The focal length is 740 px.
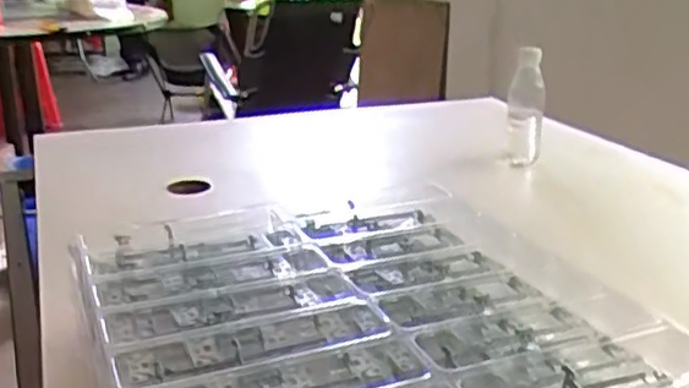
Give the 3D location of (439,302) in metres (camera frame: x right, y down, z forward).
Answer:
(0.070, 0.080, 0.542)

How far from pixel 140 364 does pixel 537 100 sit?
2.388ft

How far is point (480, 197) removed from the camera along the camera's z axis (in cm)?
106.3

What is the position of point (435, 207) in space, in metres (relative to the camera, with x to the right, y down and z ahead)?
(0.084, 0.013, 0.689)

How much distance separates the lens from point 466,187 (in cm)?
106.3

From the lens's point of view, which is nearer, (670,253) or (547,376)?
(547,376)

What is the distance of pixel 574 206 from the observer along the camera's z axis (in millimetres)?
1029

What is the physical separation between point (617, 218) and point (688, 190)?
9.4 cm

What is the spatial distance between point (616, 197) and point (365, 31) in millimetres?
1920

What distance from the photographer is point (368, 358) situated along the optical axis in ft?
1.54

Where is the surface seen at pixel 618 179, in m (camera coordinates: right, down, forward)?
(0.355, -0.019, 0.950)

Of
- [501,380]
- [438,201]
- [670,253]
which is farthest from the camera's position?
[670,253]

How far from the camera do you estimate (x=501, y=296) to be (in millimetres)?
558

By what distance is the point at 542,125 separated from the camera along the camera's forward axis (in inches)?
41.55

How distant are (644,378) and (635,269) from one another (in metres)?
0.55

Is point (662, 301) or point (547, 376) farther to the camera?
point (662, 301)

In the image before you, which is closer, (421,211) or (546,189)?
(421,211)

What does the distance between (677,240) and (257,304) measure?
0.62 m

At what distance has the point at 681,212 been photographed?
3.039 ft

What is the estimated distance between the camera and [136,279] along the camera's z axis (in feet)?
1.83

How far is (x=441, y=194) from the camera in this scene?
0.69 meters

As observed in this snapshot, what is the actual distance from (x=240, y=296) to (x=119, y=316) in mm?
84

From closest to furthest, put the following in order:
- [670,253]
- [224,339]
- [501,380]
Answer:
[501,380] → [224,339] → [670,253]
